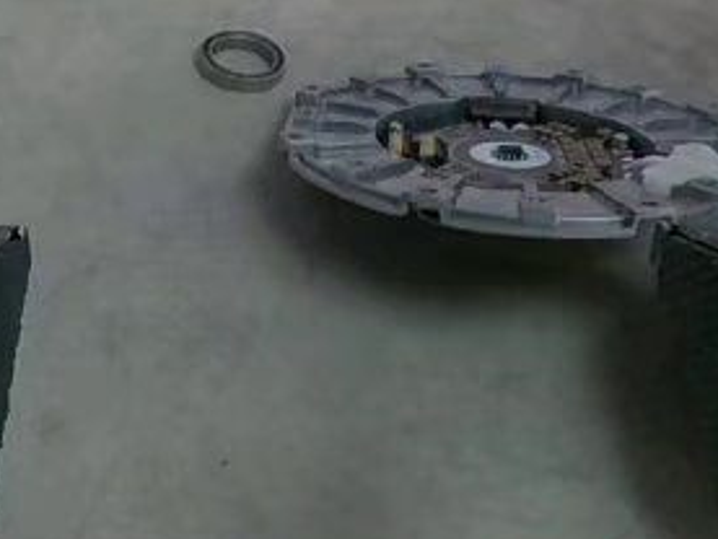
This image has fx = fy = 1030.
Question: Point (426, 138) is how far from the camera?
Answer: The camera is 18.0 cm from point (426, 138).

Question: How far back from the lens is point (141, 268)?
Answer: It's 15.6 cm away.

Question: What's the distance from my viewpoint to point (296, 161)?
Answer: 16.9 cm from the camera.

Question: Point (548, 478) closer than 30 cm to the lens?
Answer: Yes.

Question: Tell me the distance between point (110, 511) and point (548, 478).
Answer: Roughly 6.1 cm in a straight line.

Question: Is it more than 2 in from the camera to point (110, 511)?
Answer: Yes.

